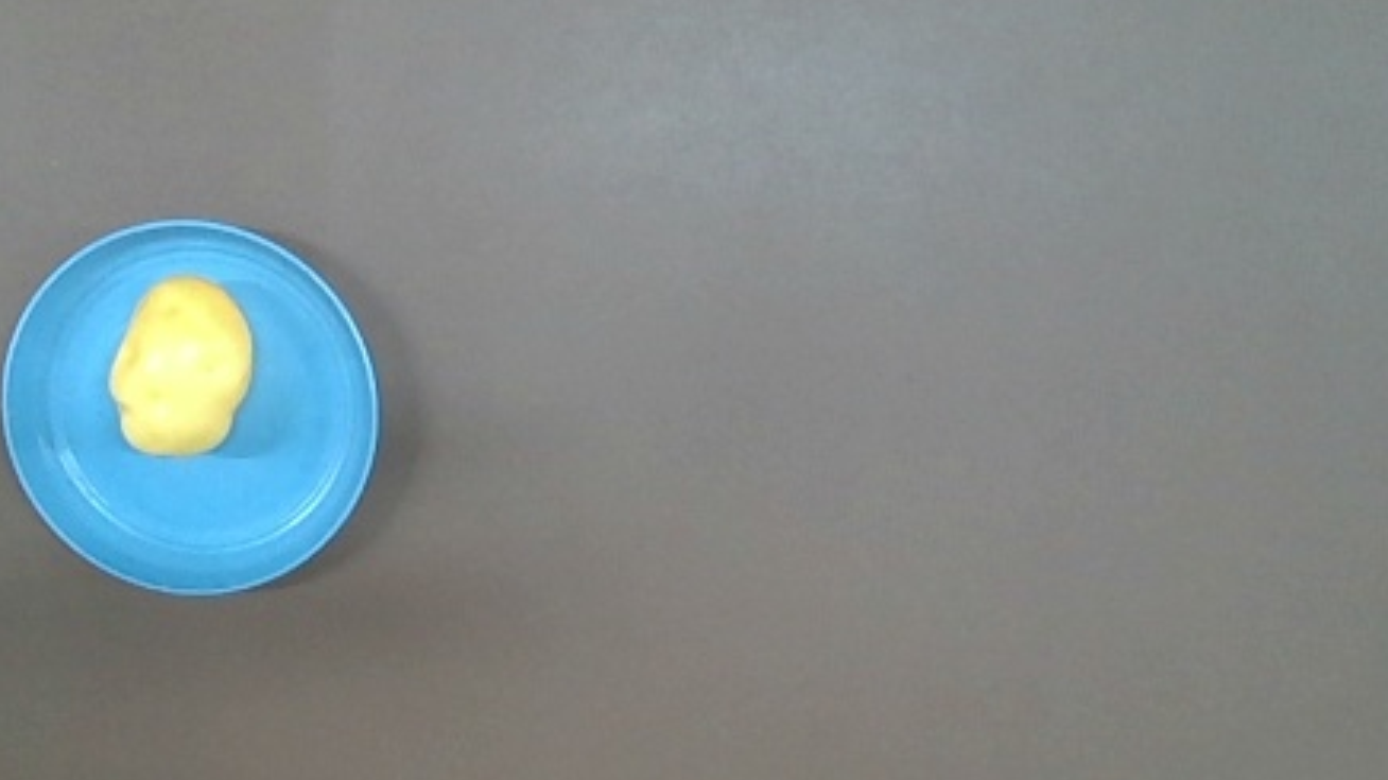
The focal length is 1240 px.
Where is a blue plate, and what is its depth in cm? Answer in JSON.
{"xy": [221, 520], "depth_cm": 67.0}
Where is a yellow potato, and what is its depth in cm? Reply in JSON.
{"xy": [186, 358], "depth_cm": 61.3}
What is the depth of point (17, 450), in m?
0.650
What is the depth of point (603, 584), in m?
0.677
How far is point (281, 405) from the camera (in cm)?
65.9
